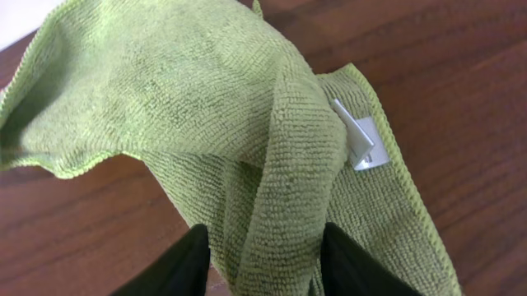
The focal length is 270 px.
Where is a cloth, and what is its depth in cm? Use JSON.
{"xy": [163, 81], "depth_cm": 10.9}
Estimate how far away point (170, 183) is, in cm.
11.9
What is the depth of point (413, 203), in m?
0.109
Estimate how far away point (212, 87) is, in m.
0.105
